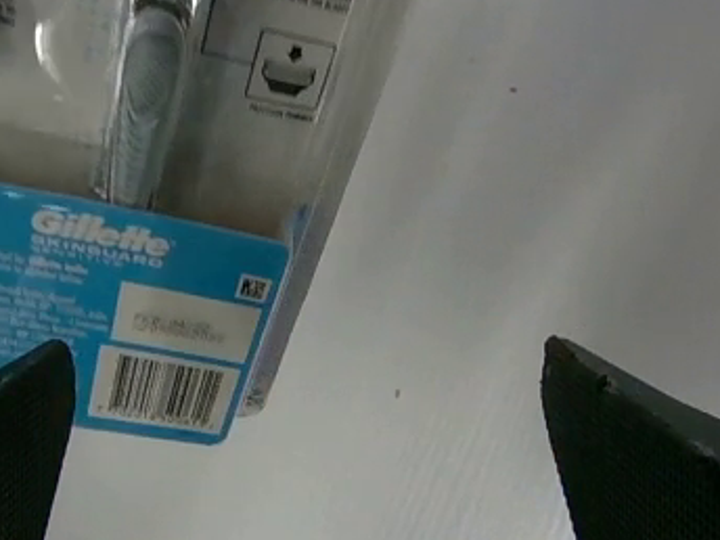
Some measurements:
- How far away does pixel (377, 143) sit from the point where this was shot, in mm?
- 394 mm
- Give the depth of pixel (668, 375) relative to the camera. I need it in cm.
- 28.1 cm
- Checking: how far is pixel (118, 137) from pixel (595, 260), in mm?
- 199 mm
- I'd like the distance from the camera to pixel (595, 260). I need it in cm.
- 30.8 cm
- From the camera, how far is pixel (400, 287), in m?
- 0.365 m
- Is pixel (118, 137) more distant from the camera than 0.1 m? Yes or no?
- yes
